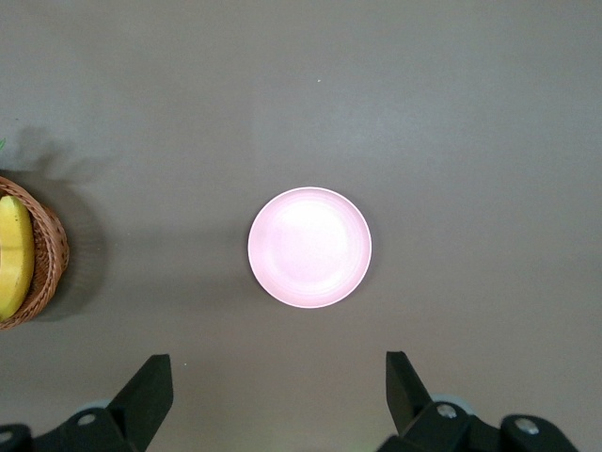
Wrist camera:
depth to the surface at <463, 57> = 559 mm
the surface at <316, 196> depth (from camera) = 581 mm
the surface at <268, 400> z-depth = 645 mm
